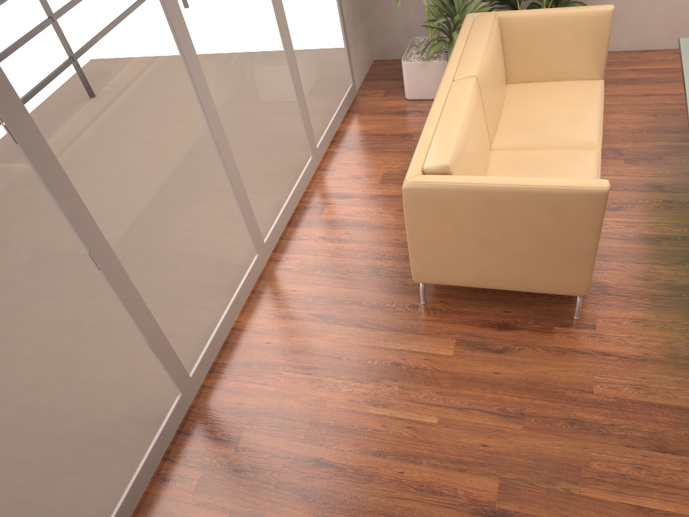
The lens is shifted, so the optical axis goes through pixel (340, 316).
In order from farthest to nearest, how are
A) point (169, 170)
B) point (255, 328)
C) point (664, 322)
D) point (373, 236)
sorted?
1. point (373, 236)
2. point (255, 328)
3. point (664, 322)
4. point (169, 170)

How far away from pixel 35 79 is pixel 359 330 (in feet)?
6.11

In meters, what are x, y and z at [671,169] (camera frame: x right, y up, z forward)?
(2.02, 0.89, 3.61)

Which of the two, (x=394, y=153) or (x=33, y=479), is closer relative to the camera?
(x=33, y=479)

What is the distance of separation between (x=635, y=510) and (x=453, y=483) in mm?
701

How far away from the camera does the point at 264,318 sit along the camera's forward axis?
11.1 ft

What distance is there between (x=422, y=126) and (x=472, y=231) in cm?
196

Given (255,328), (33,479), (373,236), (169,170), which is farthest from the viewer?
(373,236)

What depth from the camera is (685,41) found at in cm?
349

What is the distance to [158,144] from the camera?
2.59 metres

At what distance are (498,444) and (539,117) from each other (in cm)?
200

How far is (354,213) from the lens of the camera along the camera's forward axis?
388 cm

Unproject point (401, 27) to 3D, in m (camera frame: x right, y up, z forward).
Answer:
(0.52, 2.44, 5.01)

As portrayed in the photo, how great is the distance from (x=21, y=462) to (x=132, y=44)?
1.65 meters

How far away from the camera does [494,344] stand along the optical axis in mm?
2969

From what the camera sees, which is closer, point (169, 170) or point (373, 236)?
point (169, 170)

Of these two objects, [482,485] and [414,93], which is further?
[414,93]

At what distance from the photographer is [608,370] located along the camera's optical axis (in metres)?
2.75

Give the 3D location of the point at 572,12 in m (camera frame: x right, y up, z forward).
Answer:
(1.37, 1.79, 3.50)

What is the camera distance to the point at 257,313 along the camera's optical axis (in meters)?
3.42

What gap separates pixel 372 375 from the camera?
2.97 metres

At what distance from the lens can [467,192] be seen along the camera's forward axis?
8.53ft

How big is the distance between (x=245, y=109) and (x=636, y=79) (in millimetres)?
2946
